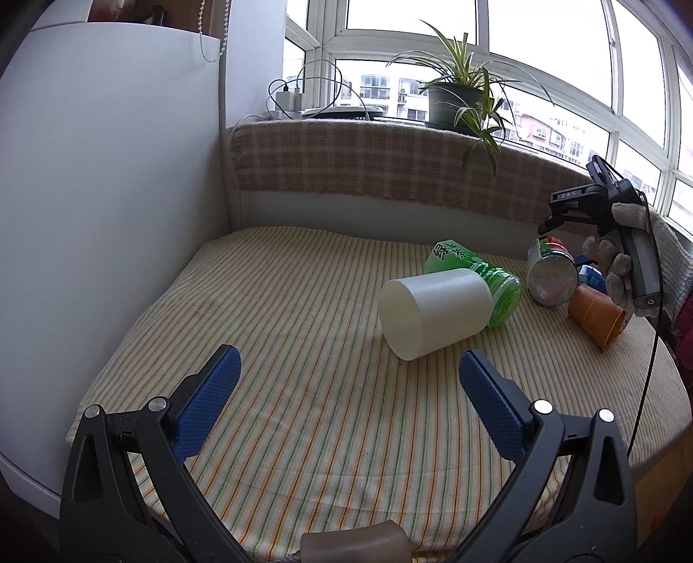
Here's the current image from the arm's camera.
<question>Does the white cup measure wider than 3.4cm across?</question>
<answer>yes</answer>
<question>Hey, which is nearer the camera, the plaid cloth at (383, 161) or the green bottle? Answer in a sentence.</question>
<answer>Between the plaid cloth at (383, 161) and the green bottle, the one that comes first in depth is the green bottle.</answer>
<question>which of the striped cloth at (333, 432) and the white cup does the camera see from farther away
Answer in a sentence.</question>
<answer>As for the striped cloth at (333, 432) and the white cup, the farther away is the white cup.</answer>
